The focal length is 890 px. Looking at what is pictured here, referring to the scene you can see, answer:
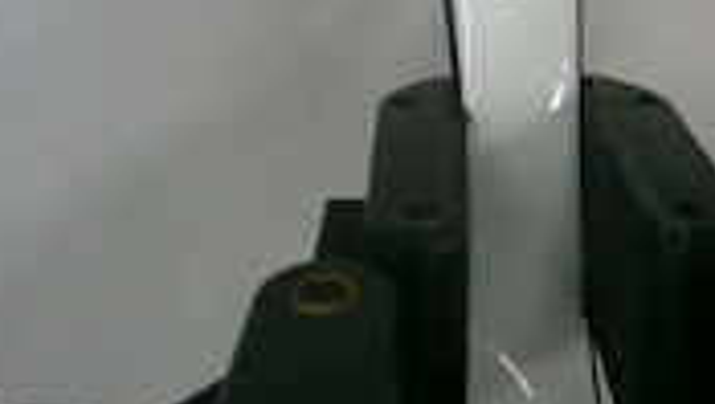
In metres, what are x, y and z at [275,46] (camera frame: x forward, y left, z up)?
(0.134, 0.012, 0.024)

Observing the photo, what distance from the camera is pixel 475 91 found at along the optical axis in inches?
3.42

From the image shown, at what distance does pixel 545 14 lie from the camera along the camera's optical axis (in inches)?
3.33

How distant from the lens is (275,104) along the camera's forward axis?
13.3 cm

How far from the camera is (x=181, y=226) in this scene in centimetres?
13.2

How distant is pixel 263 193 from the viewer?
13.2 centimetres

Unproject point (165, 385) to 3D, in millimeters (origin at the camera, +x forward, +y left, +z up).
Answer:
(130, 26, -25)

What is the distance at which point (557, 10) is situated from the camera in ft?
0.278

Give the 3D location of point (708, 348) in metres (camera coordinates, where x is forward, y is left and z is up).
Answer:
(0.071, -0.028, -0.012)

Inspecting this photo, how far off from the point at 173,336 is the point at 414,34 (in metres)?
0.056

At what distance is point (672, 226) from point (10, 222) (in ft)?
0.317

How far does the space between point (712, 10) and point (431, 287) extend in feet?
0.287

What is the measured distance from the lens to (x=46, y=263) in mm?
131

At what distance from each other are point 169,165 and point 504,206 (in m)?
0.060

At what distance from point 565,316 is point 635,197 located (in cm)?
2.0

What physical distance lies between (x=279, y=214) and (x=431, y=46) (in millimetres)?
34

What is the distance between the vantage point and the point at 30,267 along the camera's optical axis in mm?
131

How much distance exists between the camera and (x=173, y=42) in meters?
0.134
